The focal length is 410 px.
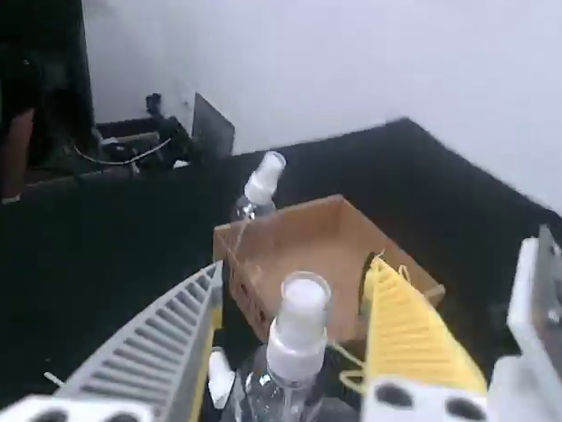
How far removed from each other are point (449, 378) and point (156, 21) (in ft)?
6.176

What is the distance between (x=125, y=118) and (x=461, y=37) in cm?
163.9

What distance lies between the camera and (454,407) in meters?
0.077

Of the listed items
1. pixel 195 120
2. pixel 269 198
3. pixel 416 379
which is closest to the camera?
pixel 416 379

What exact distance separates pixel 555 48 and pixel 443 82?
181 mm

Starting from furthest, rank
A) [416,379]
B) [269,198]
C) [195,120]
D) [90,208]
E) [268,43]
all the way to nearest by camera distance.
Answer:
1. [195,120]
2. [268,43]
3. [90,208]
4. [269,198]
5. [416,379]

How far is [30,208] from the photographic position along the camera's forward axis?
443mm

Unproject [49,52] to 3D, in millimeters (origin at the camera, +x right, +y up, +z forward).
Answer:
(-917, 629, 1604)

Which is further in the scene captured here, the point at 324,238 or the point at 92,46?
the point at 92,46

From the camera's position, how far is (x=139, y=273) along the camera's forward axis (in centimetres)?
40.4

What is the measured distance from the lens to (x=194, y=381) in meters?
0.093

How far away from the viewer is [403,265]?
412mm

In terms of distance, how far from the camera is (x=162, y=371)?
3.33 inches

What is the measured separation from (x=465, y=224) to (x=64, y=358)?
0.499 meters

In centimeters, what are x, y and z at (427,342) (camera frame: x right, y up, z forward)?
(3.3, -2.9, 9.3)

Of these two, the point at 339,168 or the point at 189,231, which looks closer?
the point at 189,231

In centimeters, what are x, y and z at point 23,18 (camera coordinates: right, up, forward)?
(-91.9, 68.5, 143.2)

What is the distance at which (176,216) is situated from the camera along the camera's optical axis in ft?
1.561

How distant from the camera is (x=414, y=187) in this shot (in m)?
0.621

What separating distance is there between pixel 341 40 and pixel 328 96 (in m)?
0.130

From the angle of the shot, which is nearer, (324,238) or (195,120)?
(324,238)

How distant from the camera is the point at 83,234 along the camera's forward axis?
0.429m

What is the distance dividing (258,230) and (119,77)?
5.576ft
